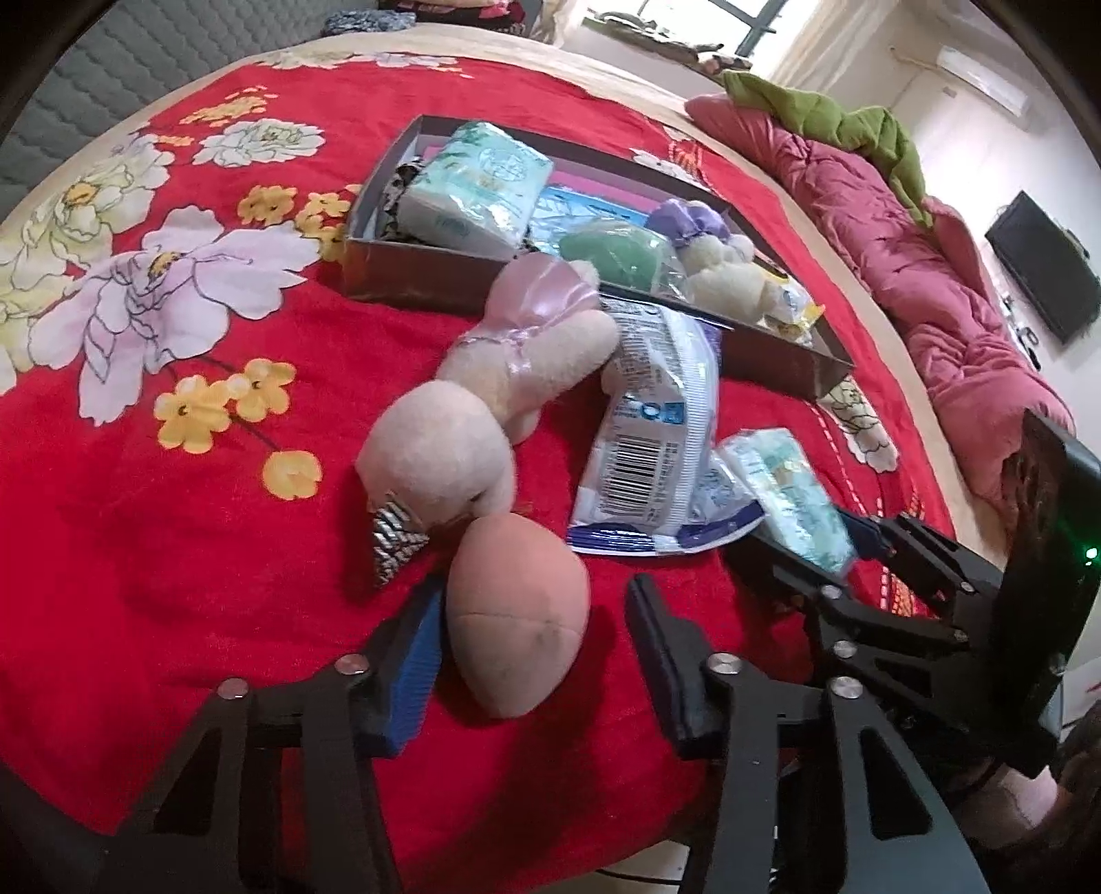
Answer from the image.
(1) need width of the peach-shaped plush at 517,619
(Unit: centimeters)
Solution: Approximately 3.5 centimeters
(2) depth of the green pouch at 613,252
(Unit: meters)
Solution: Approximately 0.165 meters
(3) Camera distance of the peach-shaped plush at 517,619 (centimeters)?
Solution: Approximately 9.2 centimeters
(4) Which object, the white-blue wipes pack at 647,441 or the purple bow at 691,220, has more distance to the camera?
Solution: The purple bow
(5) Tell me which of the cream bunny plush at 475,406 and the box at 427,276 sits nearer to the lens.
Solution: The cream bunny plush
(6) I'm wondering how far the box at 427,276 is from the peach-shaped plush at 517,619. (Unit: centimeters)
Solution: Approximately 12.8 centimeters
